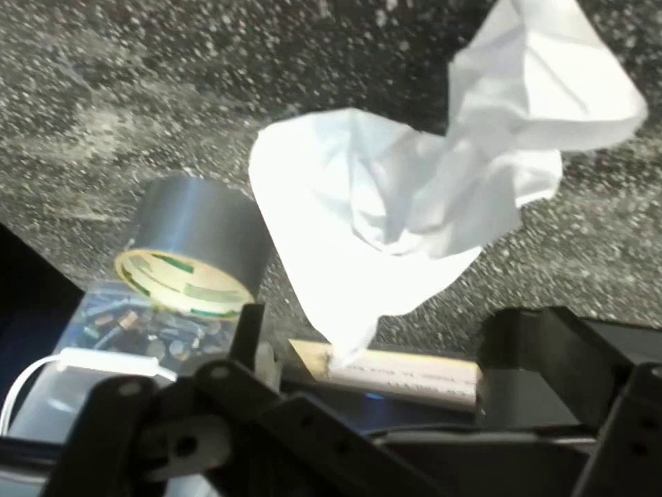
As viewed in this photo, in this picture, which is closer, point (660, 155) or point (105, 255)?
point (660, 155)

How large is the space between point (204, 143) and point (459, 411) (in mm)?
424

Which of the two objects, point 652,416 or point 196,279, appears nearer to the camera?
point 652,416

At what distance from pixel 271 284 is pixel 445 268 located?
0.624ft

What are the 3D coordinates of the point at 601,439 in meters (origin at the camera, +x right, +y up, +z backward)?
(0.046, -0.033, -0.089)

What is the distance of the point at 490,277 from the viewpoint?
0.995 feet

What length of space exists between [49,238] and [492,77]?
0.35 m

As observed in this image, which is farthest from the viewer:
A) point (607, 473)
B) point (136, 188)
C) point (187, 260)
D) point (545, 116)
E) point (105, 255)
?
point (105, 255)

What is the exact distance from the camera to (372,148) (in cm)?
19.6

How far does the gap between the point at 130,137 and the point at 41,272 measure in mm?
570

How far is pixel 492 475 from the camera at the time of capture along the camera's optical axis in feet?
0.29

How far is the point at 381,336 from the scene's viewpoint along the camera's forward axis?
1.372 ft

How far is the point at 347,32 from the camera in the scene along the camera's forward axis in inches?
6.91

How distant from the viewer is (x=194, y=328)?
0.40 metres

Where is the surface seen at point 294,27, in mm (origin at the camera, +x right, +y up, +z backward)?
(-13, 77, -177)

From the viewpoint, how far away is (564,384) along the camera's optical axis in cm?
14.6

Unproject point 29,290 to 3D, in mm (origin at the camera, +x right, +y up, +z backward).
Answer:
(-431, -61, -702)

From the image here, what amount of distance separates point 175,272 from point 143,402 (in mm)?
222

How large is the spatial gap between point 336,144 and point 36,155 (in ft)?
0.61

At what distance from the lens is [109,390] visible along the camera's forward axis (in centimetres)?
10.3

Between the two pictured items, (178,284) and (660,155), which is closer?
(660,155)

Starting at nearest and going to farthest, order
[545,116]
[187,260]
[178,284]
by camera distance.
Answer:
[545,116] → [187,260] → [178,284]

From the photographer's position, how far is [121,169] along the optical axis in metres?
0.27
